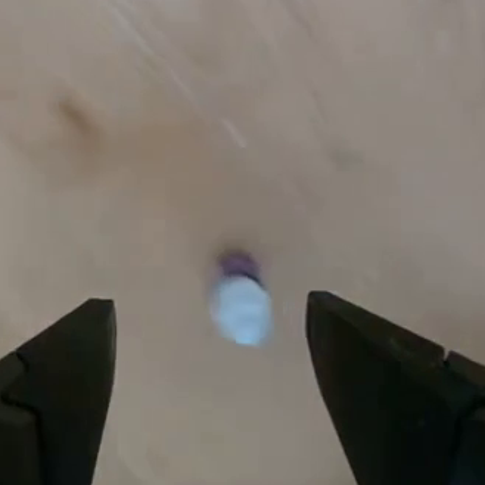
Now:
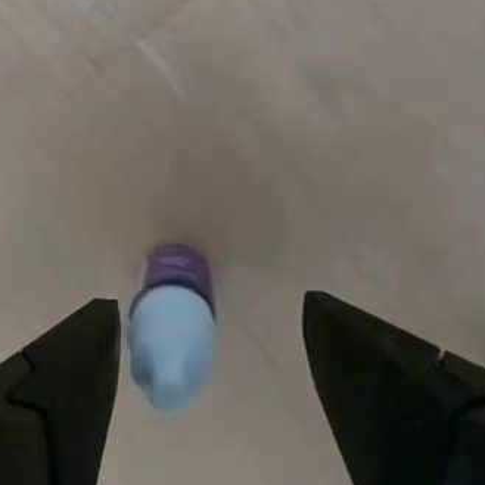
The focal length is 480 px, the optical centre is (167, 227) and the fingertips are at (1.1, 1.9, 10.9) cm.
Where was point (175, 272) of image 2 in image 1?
[240, 267]
